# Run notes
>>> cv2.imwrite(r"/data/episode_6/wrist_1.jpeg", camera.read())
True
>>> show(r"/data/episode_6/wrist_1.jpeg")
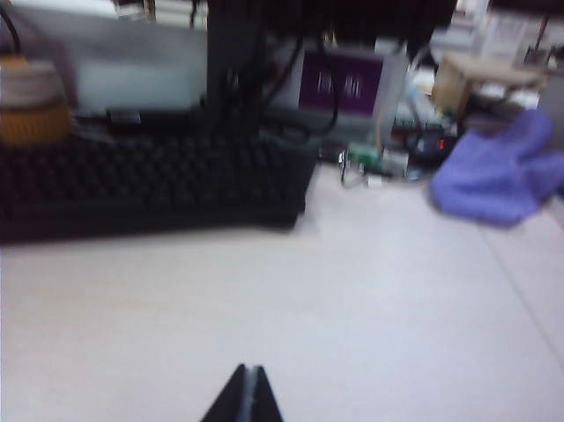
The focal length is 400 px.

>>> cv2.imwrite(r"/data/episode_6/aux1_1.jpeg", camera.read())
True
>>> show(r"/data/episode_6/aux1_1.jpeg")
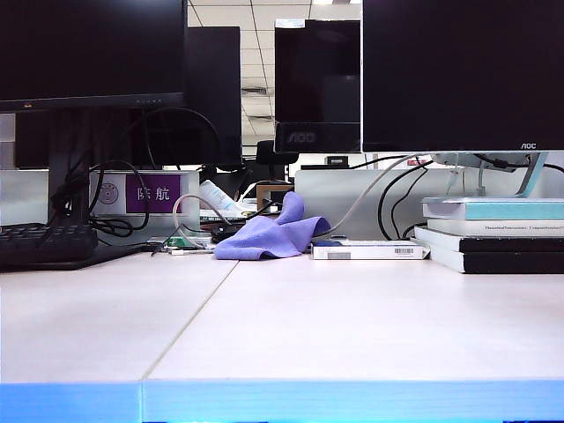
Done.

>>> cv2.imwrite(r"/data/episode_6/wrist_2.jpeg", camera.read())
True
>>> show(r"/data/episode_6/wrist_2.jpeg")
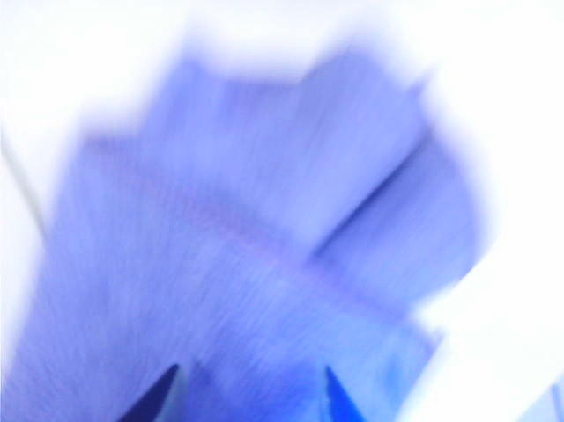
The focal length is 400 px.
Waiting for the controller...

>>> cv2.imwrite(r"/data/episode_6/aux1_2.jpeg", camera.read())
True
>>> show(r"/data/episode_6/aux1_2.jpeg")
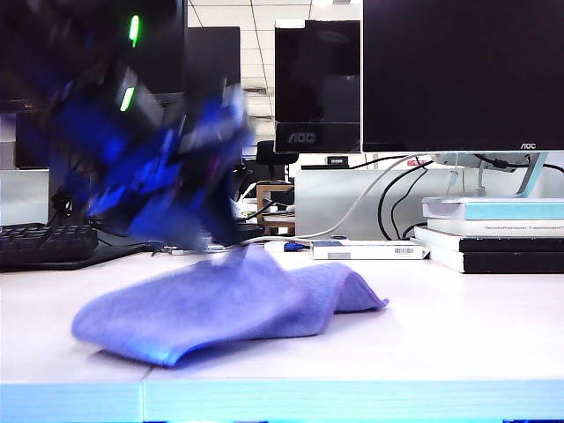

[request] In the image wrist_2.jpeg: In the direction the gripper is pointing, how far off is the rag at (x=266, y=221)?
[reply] Roughly 8.2 cm ahead of the tips.
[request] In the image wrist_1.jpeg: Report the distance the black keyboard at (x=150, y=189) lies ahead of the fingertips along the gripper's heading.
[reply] 30.7 cm along the approach axis.
